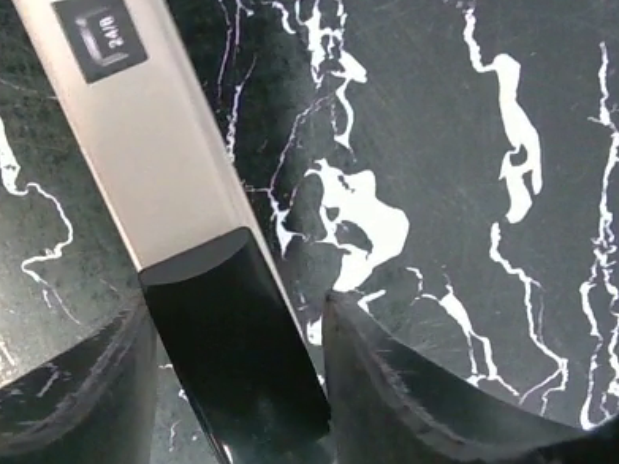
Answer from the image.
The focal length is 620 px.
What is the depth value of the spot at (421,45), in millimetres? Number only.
177
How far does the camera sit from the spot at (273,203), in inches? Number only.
7.1
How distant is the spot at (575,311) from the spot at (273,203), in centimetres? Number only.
11.7
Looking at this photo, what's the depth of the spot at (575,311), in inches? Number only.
8.8
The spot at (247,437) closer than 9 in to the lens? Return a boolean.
true
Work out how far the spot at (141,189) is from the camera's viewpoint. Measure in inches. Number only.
4.8
